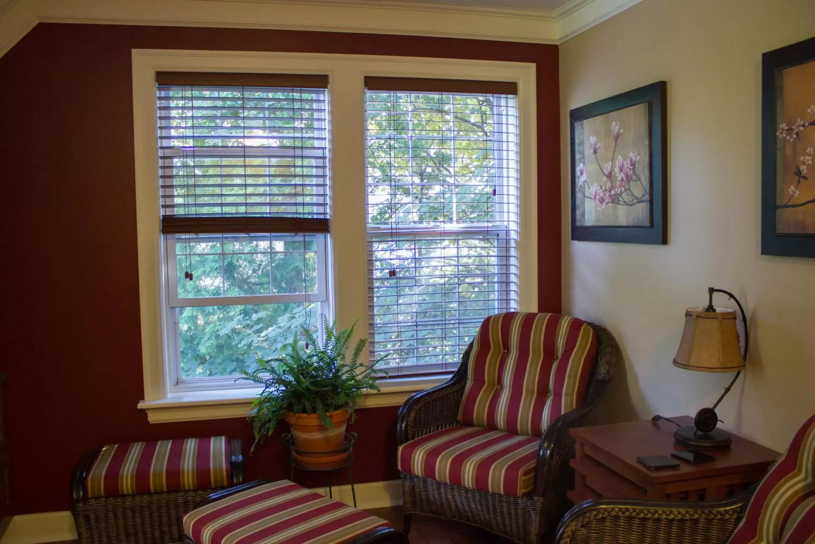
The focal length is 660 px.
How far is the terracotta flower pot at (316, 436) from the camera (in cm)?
288.9
